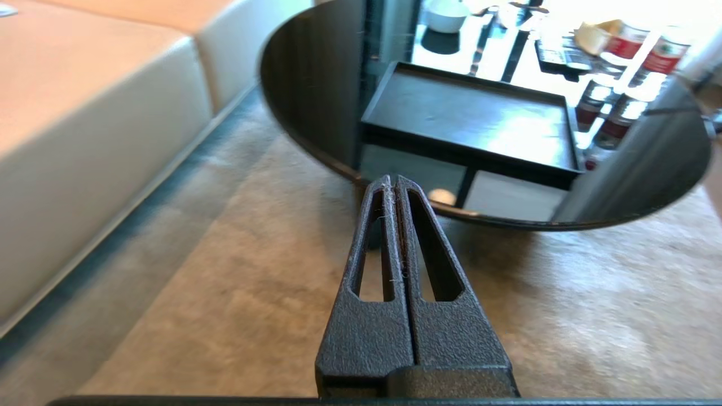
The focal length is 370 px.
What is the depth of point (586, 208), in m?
0.521
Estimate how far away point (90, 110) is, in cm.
68.4
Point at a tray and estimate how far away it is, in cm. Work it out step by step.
Location: (465, 120)
Opposite edges: (371, 99), (575, 145)
Size in pixels = sqrt((575 - 371)^2 + (145 - 99)^2) = 209 px
True size ≈ 35.7 cm
Depth = focal length * true size / size in pixels = 370 * 35.7 / 209 = 63.2 cm
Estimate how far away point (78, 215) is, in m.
0.722
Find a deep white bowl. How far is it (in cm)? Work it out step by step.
Location: (442, 16)
Opposite edges: (428, 16), (466, 16)
Size in pixels = 466 - 428 = 38 px
True size ≈ 9.3 cm
Depth = focal length * true size / size in pixels = 370 * 9.3 / 38 = 90.6 cm
